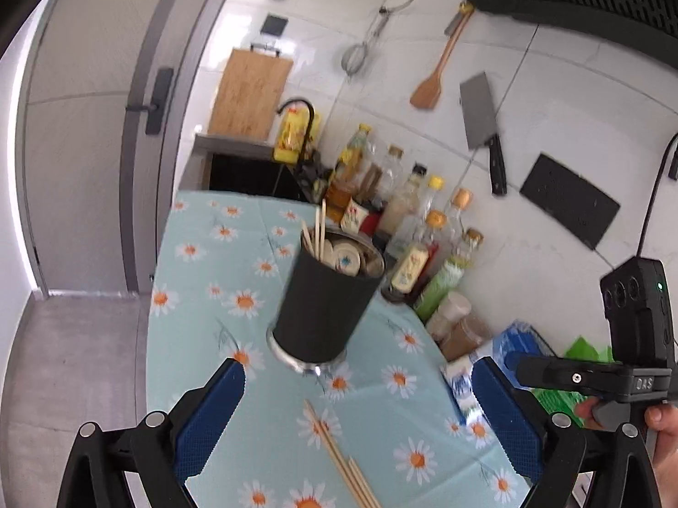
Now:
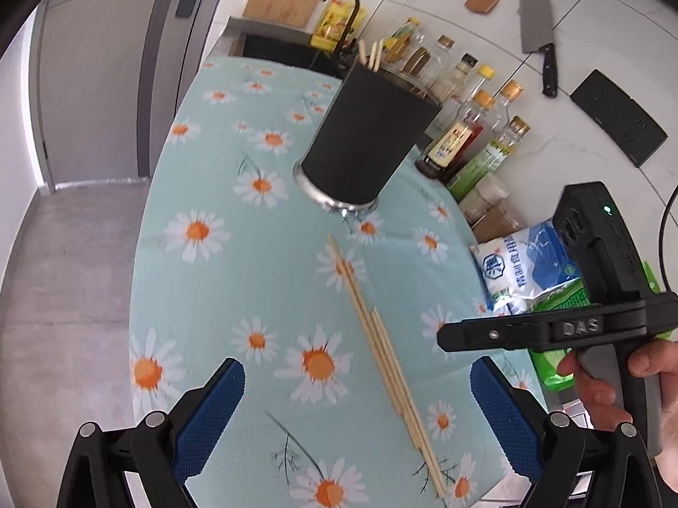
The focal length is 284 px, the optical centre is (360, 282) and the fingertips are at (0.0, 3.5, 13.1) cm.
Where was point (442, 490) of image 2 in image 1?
out of view
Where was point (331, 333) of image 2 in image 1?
[316, 484]
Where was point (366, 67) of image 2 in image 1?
[311, 254]
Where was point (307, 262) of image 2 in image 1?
[289, 427]
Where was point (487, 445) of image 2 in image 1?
out of view
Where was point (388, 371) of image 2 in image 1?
[367, 506]
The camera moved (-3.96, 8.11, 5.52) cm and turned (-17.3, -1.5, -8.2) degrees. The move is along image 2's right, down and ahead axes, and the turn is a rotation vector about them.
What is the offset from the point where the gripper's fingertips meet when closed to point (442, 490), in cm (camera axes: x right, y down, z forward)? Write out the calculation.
Same point in image 1: out of view, so can't triangulate
Estimated depth ≈ 19.7 cm
Right of the camera ≈ 7.3 cm
Down from the camera ≈ 18.8 cm
From the fingertips = (right, down, depth) − fingertips = (7.3, 18.8, 19.7) − (0.0, 3.5, 13.1) = (7.3, 15.3, 6.6) cm
Between the fingers? no
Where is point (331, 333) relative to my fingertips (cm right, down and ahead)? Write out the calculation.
Same point in image 1: (316, 484)
Lens distortion: too large to triangulate
Estimated depth ≈ 24.0 cm
Right of the camera ≈ -2.5 cm
Down from the camera ≈ 4.5 cm
From the fingertips = (right, down, depth) − fingertips = (-2.5, 4.5, 24.0) − (0.0, 3.5, 13.1) = (-2.5, 1.0, 10.9) cm
Between the fingers? no
